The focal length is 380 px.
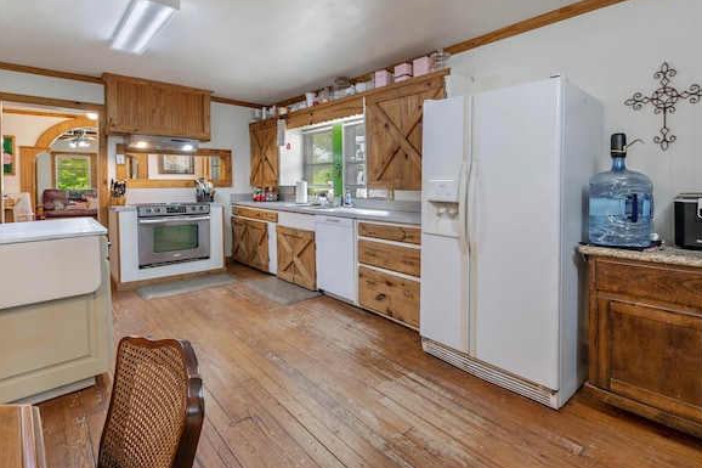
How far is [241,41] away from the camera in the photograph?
11.5 ft

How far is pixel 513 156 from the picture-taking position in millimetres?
2215

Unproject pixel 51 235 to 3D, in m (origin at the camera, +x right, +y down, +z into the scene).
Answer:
(-1.68, 0.01, 2.23)

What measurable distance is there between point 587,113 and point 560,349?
4.65 feet

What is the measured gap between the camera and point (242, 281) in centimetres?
497

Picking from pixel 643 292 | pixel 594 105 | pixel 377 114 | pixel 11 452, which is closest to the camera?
pixel 11 452

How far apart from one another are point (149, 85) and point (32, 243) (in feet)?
11.1

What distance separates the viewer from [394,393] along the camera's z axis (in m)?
2.32

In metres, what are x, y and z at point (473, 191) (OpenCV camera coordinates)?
(0.78, -0.27, 2.41)

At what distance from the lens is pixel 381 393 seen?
2.33m

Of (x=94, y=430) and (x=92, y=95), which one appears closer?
(x=94, y=430)

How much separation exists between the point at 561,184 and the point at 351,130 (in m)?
3.16

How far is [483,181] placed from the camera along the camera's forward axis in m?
2.37

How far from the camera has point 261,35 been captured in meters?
3.35

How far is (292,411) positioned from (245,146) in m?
4.83

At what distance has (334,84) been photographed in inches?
186

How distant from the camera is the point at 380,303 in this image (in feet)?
11.4

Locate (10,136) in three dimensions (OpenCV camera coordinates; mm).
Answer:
(-7240, -2072, 8443)

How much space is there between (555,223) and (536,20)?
1805mm

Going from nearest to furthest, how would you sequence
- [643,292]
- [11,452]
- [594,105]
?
[11,452] → [643,292] → [594,105]

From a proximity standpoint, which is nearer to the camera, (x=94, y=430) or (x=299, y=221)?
(x=94, y=430)

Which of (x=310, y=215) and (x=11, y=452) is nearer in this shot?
(x=11, y=452)

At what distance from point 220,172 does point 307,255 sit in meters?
2.52
